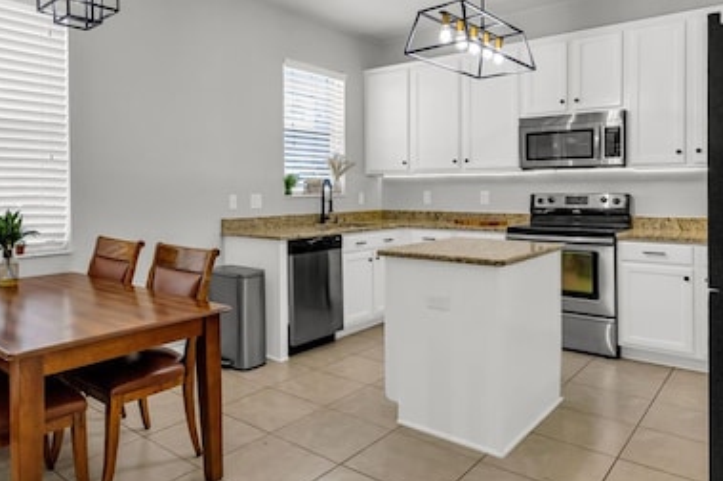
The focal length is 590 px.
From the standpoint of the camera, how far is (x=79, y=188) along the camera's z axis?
342 cm

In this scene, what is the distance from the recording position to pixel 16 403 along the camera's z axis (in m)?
1.79

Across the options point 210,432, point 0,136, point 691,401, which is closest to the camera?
point 210,432

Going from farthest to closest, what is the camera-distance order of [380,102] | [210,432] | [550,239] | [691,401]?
[380,102], [550,239], [691,401], [210,432]

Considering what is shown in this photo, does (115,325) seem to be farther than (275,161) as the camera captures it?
No

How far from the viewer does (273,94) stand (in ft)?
16.0

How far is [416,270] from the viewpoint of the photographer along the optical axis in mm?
3045

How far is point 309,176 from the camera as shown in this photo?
542cm

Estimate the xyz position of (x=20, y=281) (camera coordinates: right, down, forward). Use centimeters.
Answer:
(-185, 23, 297)

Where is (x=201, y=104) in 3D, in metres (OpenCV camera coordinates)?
(-1.21, -1.03, 4.21)

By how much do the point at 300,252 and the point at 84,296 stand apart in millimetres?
1871

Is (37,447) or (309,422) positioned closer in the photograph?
(37,447)

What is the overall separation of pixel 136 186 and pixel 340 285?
1.77 metres

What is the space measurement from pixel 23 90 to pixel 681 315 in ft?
14.6

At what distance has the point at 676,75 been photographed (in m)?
4.39

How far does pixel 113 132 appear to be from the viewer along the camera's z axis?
3.60 metres

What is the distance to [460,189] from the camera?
19.1 ft

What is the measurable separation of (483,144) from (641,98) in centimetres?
124

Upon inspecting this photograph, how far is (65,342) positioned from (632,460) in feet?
8.27

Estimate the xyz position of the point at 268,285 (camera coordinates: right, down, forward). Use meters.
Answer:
(-0.69, 0.32, 4.22)

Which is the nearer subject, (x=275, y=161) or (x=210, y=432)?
(x=210, y=432)

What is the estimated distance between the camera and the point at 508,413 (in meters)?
2.95

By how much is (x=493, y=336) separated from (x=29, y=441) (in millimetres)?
1954
